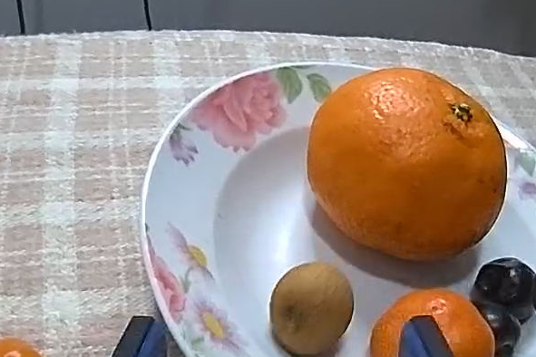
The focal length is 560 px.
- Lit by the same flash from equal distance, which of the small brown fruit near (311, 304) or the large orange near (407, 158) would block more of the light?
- the large orange
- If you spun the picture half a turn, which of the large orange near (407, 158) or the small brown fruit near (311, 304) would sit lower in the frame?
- the large orange
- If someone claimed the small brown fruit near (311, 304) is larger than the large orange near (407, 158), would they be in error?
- yes
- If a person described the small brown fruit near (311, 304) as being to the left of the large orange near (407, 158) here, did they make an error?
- no
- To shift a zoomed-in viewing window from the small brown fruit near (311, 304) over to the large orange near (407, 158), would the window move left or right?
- right
